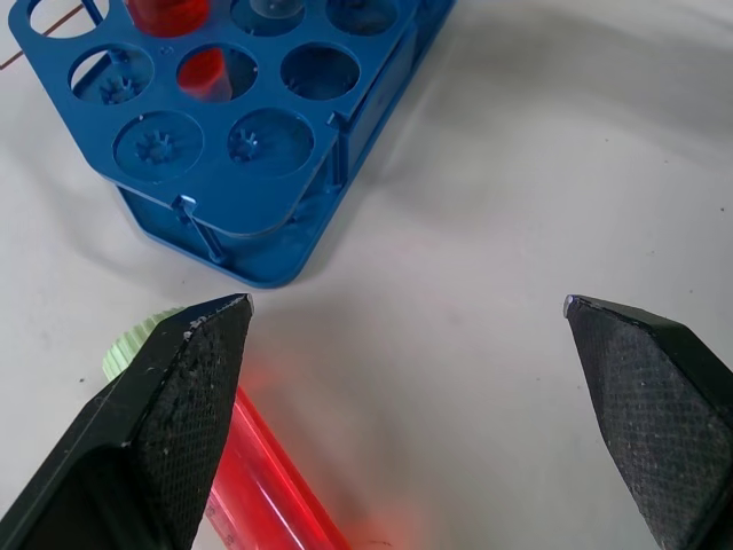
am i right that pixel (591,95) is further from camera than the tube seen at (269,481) Yes
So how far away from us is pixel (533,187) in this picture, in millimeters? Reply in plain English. In this image, the depth of pixel (533,187) is roughly 196 millimeters.
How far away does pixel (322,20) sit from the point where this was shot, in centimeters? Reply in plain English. From where the picture was taken, pixel (322,20) is about 16.5 centimeters away.
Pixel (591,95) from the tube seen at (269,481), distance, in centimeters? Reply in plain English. The distance separating pixel (591,95) and the tube seen at (269,481) is roughly 21.8 centimeters.
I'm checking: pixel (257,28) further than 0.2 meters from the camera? No
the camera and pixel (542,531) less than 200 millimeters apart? Yes
